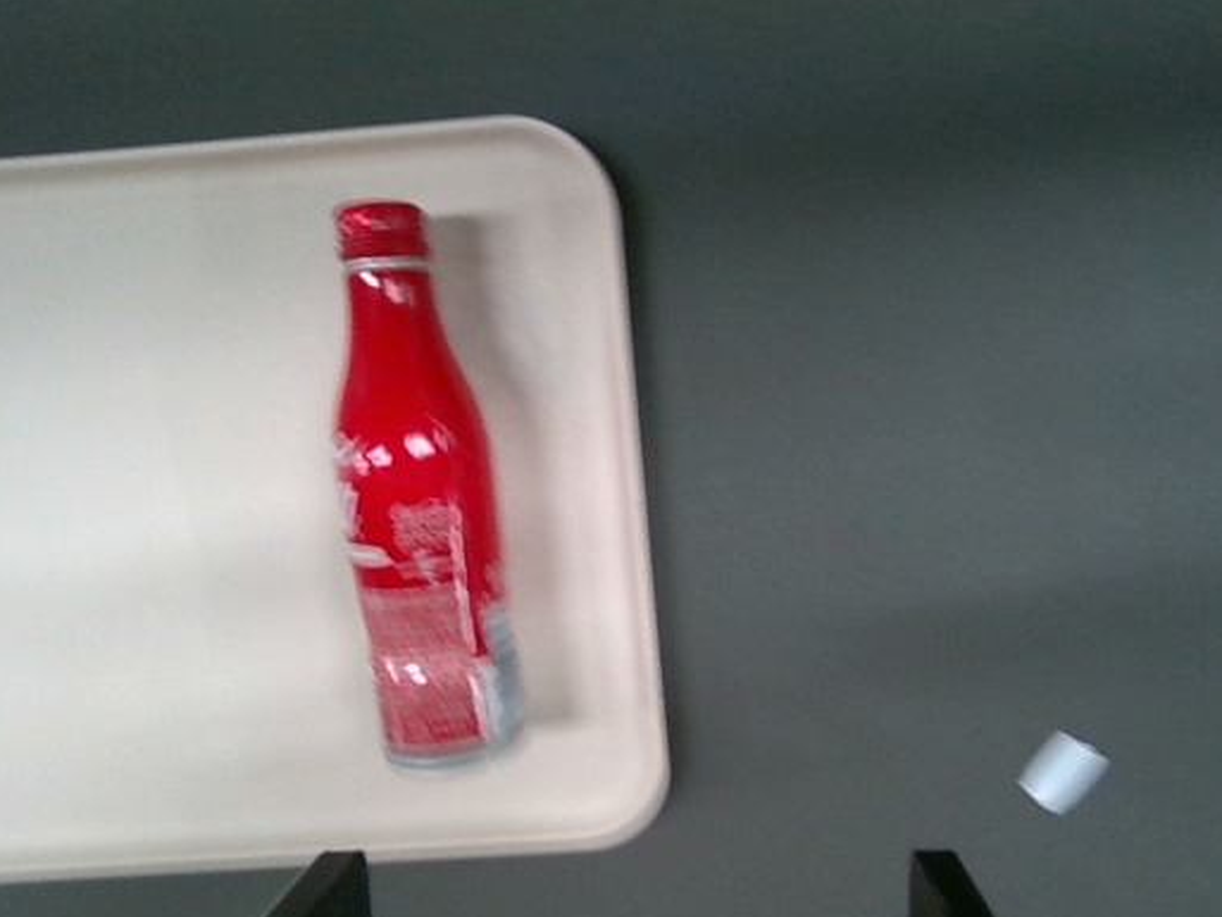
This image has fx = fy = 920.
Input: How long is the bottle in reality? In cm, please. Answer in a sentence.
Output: It's 18.3 centimetres long.
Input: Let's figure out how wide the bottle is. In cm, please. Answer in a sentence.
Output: That'd be about 4.7 centimetres.
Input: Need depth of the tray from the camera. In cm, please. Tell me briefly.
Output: Roughly 33.7 centimetres from the viewpoint.
